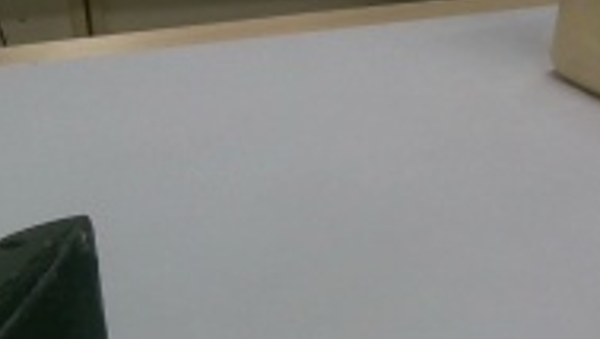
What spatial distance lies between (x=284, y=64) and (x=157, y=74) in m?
0.076

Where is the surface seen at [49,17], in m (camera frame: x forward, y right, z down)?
(1.476, -0.515, -0.314)

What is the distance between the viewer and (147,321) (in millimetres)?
227

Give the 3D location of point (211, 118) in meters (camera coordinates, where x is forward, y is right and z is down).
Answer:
(0.360, -0.045, -0.026)

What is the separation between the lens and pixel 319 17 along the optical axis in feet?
1.876

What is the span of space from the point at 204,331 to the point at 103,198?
9.2 centimetres

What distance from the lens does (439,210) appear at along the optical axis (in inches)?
11.47

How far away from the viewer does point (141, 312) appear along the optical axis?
0.757 ft

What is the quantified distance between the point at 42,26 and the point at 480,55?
4.013 ft

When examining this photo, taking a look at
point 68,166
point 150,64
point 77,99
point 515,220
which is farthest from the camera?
point 150,64

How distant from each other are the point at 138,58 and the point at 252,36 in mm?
83

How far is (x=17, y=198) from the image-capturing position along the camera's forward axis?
0.288 meters

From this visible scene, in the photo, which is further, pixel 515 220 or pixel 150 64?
pixel 150 64

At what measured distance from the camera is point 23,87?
15.16 inches

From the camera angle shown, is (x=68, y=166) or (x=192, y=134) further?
(x=192, y=134)

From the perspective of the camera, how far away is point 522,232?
0.915 ft

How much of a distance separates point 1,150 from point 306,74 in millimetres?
176

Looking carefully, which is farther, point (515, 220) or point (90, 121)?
point (90, 121)

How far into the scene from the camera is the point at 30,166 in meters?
0.312

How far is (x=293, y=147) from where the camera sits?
336 millimetres

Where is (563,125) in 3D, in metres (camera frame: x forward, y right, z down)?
(0.374, 0.147, -0.025)

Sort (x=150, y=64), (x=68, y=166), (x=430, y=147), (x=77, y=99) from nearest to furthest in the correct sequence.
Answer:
(x=68, y=166) < (x=430, y=147) < (x=77, y=99) < (x=150, y=64)

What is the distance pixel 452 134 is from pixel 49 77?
0.737 feet
